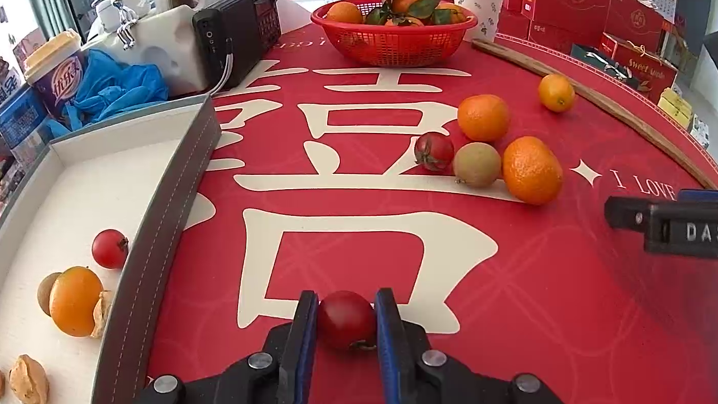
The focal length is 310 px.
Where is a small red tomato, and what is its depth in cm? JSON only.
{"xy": [346, 320], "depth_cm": 10.6}
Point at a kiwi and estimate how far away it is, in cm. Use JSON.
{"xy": [478, 164], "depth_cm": 15.2}
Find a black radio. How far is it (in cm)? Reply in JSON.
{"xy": [240, 26], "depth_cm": 25.5}
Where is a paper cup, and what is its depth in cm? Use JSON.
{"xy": [480, 1], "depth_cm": 27.3}
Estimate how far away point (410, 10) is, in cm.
23.4
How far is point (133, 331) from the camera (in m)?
0.11
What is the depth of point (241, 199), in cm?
17.6
